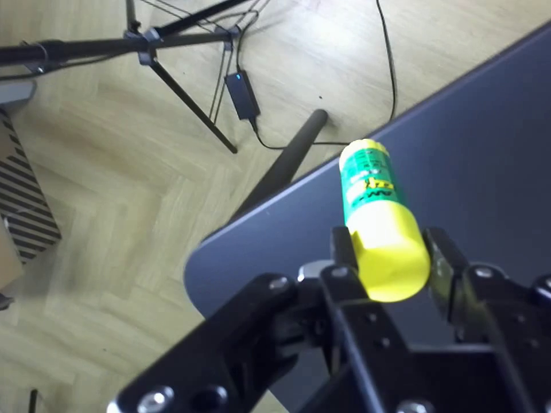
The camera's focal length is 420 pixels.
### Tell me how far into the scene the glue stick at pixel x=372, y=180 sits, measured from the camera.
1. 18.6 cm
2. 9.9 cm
1.

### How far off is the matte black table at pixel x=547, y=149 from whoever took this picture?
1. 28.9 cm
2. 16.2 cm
1.

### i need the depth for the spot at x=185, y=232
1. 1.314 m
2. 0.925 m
1.

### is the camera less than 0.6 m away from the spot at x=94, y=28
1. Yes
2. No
2.

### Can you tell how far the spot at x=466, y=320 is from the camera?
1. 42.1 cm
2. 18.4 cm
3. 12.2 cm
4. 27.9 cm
3.

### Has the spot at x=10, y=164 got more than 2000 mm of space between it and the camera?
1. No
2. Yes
1.

